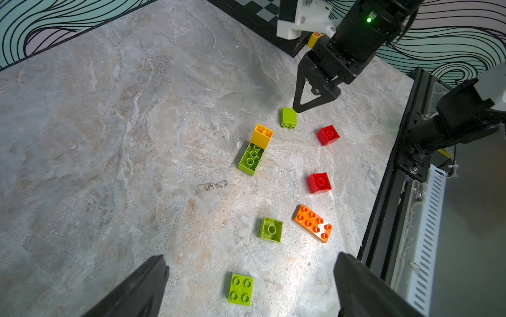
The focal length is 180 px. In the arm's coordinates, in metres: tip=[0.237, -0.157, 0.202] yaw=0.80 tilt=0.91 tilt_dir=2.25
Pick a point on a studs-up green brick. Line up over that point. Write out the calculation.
Studs-up green brick: at (241, 284)
Where the gripper would land: (231, 253)
Gap right in the picture ≈ 0.016 m
Gap up in the picture ≈ -0.038 m
Picture right, in the arm's axes = (cos(yaw), sin(yaw)) = (cos(0.80), sin(0.80)) = (0.697, 0.717)
Picture up, in the arm's axes = (-sin(yaw), cos(yaw)) = (-0.717, 0.697)
Move = gap right · picture right + gap up · picture up = 0.016 · (0.697, 0.717) + (-0.038) · (-0.717, 0.697) = (0.038, -0.015) m
New position = tip + move = (0.237, -0.157) + (0.038, -0.015) = (0.275, -0.172) m
Distance to move = √(0.038² + (-0.015)²) = 0.041 m
Already lined up (within 0.02 m)? 0.041 ≥ 0.02, so no
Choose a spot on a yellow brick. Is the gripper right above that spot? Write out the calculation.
Yellow brick: at (262, 134)
Where the gripper would land: (231, 253)
Gap right in the picture ≈ 0.044 m
Gap up in the picture ≈ 0.172 m
Picture right, in the arm's axes = (cos(yaw), sin(yaw)) = (cos(0.80), sin(0.80)) = (0.697, 0.717)
Picture up, in the arm's axes = (-sin(yaw), cos(yaw)) = (-0.717, 0.697)
Move = gap right · picture right + gap up · picture up = 0.044 · (0.697, 0.717) + 0.172 · (-0.717, 0.697) = (-0.093, 0.151) m
New position = tip + move = (0.237, -0.157) + (-0.093, 0.151) = (0.144, -0.006) m
Distance to move = √((-0.093)² + 0.151²) = 0.177 m
Lined up (within 0.02 m)? 0.177 ≥ 0.02, so no
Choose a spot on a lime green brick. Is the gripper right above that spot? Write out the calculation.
Lime green brick: at (288, 115)
Where the gripper would land: (231, 253)
Gap right in the picture ≈ 0.115 m
Gap up in the picture ≈ 0.254 m
Picture right, in the arm's axes = (cos(yaw), sin(yaw)) = (cos(0.80), sin(0.80)) = (0.697, 0.717)
Picture up, in the arm's axes = (-sin(yaw), cos(yaw)) = (-0.717, 0.697)
Move = gap right · picture right + gap up · picture up = 0.115 · (0.697, 0.717) + 0.254 · (-0.717, 0.697) = (-0.102, 0.259) m
New position = tip + move = (0.237, -0.157) + (-0.102, 0.259) = (0.135, 0.102) m
Distance to move = √((-0.102)² + 0.259²) = 0.278 m
Lined up (within 0.02 m)? 0.278 ≥ 0.02, so no
